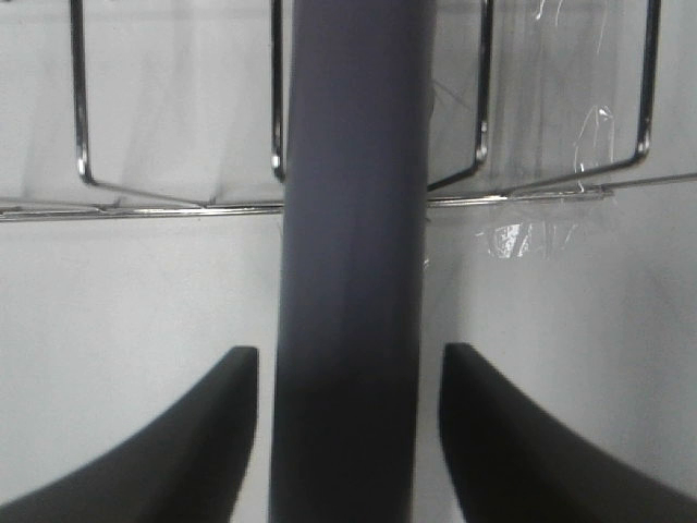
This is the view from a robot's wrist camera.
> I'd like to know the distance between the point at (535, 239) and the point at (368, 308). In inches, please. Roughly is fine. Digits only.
5
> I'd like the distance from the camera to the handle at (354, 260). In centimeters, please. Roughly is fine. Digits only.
10
